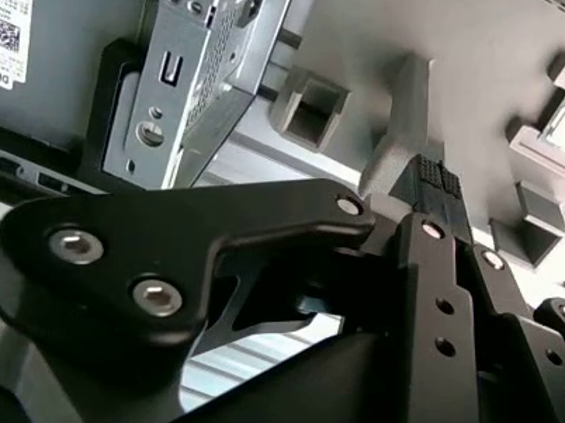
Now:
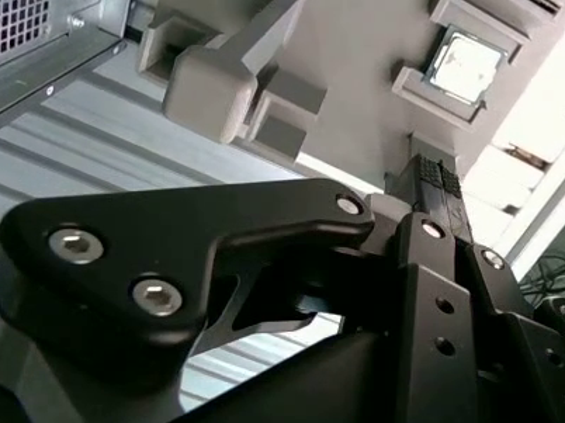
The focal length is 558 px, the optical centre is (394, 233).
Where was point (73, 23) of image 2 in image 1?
[224, 88]
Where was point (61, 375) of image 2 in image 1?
on the gripper
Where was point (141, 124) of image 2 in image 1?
[259, 171]
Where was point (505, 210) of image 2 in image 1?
out of view
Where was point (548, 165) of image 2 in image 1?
out of view
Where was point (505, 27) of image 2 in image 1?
out of view
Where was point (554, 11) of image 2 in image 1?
out of view
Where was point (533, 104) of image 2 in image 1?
out of view
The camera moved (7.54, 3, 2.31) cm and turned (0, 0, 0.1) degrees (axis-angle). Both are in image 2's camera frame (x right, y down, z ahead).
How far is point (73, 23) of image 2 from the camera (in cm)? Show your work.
Match in image 1: (224, 88)
Lens distortion: small
With the camera's turn undone = (224, 88) rotated by (0, 0, -0.1) degrees = (224, 88)
Shift in x = 224 - 73 = 151 px
Pixels from centre = 224 - 394 = -170 px
Depth = (focal length * move right - pixels from centre * move ahead) / shift = (558 * 7.54 - (-170) * 2.31) / 151 = (4207.32 - (-392.7)) / 151 = 4600.02 / 151 = 30.5 cm
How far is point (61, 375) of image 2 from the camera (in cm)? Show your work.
Match in image 1: it moves with the camera, so can't triangulate
Depth ≈ 6.8 cm
